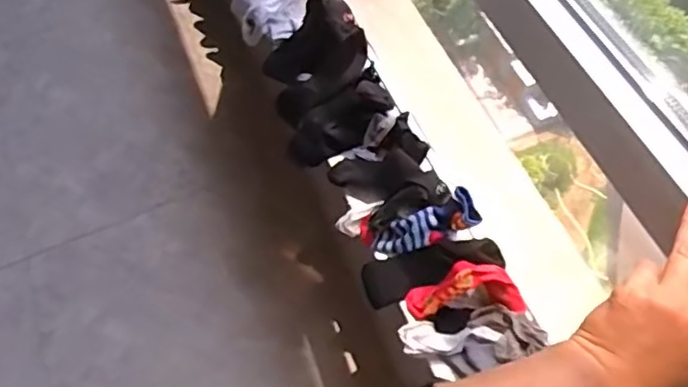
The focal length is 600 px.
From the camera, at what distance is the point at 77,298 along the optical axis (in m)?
1.540

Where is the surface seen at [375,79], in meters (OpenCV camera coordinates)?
(0.062, -0.220, 1.156)

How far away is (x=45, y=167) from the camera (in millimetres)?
1640

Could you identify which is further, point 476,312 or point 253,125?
point 253,125

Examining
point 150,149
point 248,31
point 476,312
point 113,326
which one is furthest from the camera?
point 150,149

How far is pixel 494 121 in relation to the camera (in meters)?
1.286

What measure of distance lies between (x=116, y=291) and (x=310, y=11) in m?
0.887

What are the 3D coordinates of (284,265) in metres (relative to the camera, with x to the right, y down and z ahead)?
(-0.151, 0.181, 1.509)

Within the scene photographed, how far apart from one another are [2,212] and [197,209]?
50.6 centimetres

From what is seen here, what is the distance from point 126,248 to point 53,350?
301 millimetres

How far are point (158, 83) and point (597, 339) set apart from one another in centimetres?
164.8

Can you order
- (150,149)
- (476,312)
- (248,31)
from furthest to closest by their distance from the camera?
(150,149) → (248,31) → (476,312)

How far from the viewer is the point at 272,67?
1.254 metres

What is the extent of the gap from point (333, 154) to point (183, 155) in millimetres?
732

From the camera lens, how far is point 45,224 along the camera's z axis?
5.237 ft

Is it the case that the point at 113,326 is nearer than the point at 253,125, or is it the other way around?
the point at 113,326

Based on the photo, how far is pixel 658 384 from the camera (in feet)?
1.266

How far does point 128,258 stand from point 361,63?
0.846 m

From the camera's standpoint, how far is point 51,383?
4.638 feet

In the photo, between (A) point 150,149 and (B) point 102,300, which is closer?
(B) point 102,300

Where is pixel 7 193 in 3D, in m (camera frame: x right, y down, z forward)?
(-0.910, 0.001, 1.614)

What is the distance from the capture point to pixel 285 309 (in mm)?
1474

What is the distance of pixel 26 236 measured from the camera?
157.9 cm
